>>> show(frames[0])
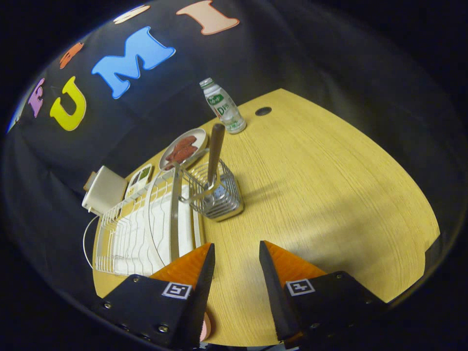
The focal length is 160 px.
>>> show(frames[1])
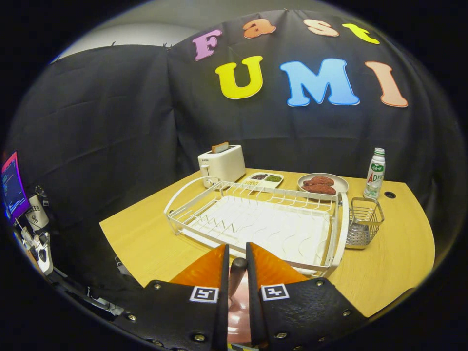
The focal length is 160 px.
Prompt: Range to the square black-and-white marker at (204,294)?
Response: 5.7 centimeters

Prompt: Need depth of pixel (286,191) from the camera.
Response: 44.0 centimeters

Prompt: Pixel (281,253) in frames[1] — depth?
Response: 28.1 centimeters

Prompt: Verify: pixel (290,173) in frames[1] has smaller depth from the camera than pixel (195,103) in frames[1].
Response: yes

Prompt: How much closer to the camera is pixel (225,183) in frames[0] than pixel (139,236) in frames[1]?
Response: 13.6 centimeters

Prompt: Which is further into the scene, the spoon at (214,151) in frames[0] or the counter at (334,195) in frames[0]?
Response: the counter

